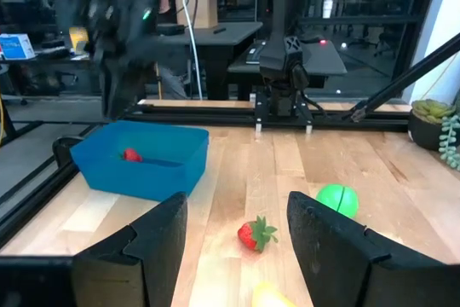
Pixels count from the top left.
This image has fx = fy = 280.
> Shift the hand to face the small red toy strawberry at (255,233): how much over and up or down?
right: 3.4 cm and down: 13.0 cm
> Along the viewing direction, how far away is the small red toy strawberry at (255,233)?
30.7 cm
